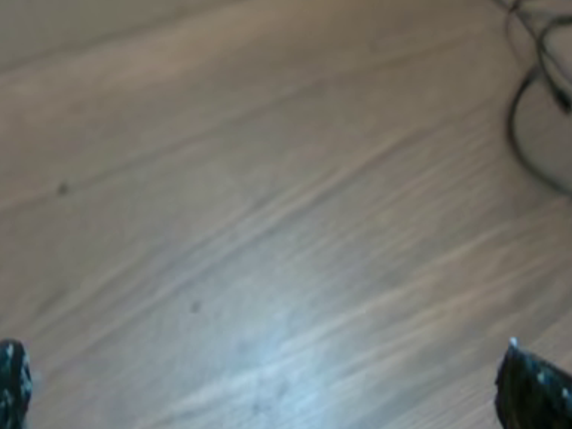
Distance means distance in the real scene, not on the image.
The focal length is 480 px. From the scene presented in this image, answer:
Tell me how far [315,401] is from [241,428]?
56 millimetres

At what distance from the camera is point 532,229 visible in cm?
43.4

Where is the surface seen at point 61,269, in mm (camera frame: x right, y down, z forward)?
(-181, 44, 384)

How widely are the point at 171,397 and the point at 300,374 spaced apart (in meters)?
0.09

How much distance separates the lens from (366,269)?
0.40 meters

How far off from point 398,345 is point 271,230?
0.450ft

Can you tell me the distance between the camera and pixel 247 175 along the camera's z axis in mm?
439

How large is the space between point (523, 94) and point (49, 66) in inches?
19.61

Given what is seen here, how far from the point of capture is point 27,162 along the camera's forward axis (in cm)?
42.9

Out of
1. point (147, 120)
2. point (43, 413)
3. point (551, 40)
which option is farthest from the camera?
point (551, 40)

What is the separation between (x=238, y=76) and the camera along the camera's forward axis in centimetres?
49.8

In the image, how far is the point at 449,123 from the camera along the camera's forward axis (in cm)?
48.6

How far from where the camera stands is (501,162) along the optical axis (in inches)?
18.41

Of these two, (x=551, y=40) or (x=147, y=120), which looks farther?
(x=551, y=40)

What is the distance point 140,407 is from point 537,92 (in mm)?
489

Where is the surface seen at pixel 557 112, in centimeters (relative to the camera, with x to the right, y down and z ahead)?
(28.2, -10.7, 50.4)

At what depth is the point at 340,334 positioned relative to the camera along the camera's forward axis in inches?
14.82

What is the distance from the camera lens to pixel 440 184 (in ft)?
1.48

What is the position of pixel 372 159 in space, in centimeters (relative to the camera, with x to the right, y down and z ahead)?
(8.1, -5.2, 45.8)

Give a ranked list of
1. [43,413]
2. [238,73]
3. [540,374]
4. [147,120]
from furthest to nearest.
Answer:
1. [238,73]
2. [147,120]
3. [43,413]
4. [540,374]

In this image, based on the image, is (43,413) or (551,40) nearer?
(43,413)

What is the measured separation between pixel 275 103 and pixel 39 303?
28.0cm

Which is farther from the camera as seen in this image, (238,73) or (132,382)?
(238,73)
